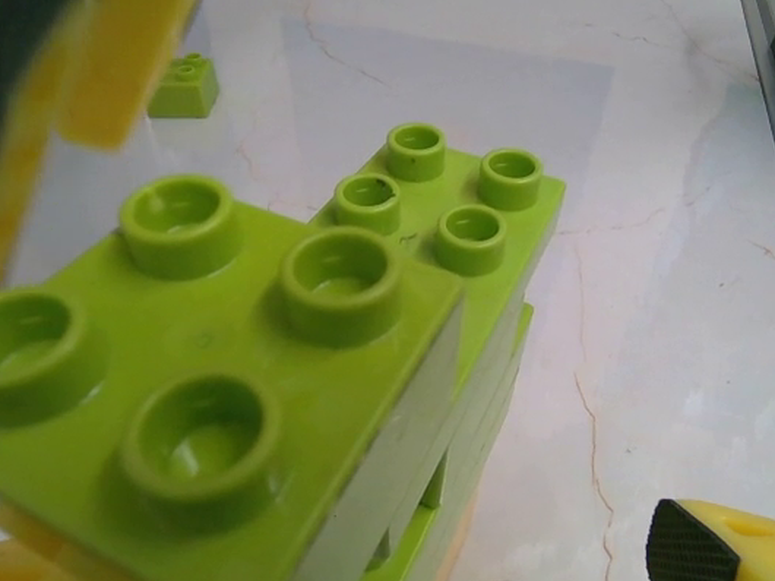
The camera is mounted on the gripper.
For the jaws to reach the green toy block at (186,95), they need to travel 122 mm left, 46 mm up and 250 mm forward.
